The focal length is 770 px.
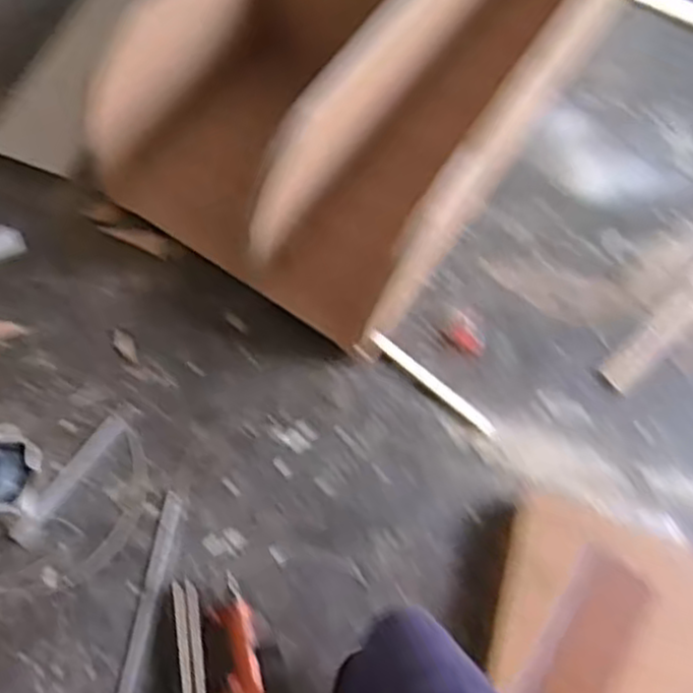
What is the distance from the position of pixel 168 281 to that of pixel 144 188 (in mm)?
204

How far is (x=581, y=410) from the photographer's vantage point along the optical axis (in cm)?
164.0

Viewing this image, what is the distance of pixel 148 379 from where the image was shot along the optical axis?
4.847 feet

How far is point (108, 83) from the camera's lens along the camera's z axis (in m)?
1.507

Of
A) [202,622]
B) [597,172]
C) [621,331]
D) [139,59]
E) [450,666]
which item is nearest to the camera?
[450,666]

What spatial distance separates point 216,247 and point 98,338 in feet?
1.005

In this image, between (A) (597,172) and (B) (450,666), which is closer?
(B) (450,666)

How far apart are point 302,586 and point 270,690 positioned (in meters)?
0.169

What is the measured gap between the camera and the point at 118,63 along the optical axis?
5.004 feet

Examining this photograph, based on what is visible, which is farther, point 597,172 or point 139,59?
point 597,172

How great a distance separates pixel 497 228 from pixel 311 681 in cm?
98.9

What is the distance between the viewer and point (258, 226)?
4.936 feet

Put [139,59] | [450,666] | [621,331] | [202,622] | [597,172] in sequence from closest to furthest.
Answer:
[450,666] < [202,622] < [139,59] < [621,331] < [597,172]

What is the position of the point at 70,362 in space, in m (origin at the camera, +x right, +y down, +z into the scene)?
(-0.546, 0.032, 1.470)

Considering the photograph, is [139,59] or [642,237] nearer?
[139,59]

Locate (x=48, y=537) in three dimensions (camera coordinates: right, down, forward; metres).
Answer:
(-0.523, 0.332, 1.325)

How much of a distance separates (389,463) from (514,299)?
1.508 feet

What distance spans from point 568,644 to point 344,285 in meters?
0.739

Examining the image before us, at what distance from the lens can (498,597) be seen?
146.1cm

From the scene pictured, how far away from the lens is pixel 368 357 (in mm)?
1564

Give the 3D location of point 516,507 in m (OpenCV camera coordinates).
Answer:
(0.308, 0.293, 1.534)

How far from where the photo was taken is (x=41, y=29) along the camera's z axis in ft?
6.536

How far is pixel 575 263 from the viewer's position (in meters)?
1.756
